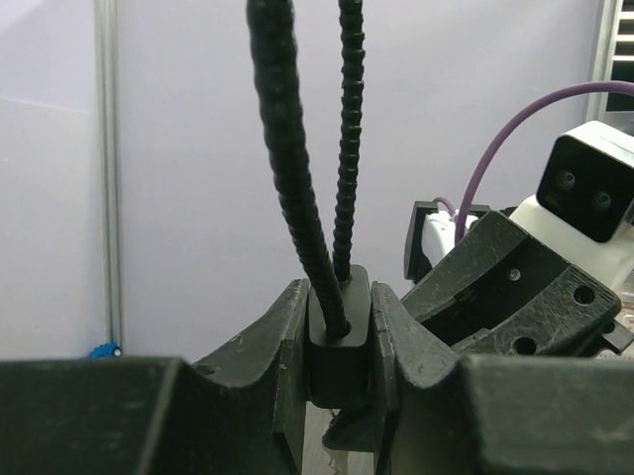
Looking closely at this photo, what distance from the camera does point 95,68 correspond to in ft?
3.228

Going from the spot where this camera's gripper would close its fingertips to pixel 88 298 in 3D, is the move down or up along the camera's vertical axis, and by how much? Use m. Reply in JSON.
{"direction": "down", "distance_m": 0.124}

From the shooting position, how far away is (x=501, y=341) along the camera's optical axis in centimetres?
15.8

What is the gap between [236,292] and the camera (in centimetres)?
100.5

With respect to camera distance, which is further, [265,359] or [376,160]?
[376,160]

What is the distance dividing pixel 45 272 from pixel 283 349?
99.4 cm

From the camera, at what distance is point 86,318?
1033 millimetres

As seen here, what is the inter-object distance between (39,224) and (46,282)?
12.3 centimetres

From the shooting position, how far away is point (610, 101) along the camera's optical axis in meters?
0.845

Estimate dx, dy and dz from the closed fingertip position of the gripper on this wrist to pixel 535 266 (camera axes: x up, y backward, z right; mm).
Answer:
(6, -33, 89)

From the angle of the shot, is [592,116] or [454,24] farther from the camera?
[454,24]

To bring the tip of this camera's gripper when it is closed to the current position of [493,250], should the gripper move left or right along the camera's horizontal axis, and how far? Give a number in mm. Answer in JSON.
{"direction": "right", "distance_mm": 71}

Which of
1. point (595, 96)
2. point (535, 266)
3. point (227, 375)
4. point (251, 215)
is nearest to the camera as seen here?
point (227, 375)

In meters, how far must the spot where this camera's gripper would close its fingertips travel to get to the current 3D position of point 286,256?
0.812

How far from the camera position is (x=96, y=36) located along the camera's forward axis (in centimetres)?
97.9

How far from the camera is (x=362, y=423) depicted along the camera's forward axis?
0.133 m

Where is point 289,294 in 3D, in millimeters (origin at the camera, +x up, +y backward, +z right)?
(-17, -131, -8)

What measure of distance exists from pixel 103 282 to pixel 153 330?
16.6cm

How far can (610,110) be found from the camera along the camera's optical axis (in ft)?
2.781

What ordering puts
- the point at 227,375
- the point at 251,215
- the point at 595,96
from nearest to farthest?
the point at 227,375, the point at 595,96, the point at 251,215

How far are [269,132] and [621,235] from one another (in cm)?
18.0

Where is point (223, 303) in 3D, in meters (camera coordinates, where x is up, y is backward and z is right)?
(-0.155, -1.019, -0.218)

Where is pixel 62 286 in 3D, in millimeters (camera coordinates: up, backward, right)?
(-107, -960, -550)

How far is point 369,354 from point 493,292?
0.097 metres

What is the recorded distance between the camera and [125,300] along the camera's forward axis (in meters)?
1.097

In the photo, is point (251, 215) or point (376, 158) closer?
point (376, 158)

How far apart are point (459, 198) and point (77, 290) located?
863mm
